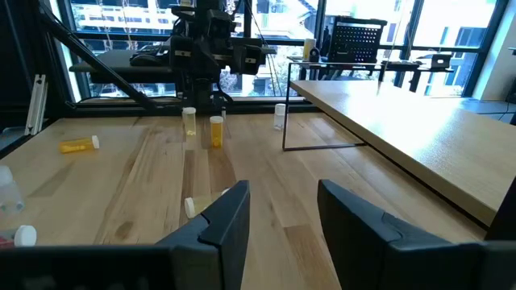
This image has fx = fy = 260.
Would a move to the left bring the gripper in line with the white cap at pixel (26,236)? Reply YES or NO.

YES

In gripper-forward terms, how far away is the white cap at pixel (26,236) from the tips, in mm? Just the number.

133

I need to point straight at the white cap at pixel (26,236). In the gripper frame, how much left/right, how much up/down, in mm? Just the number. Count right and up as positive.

[-270, -136]

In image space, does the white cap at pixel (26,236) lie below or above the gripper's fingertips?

below

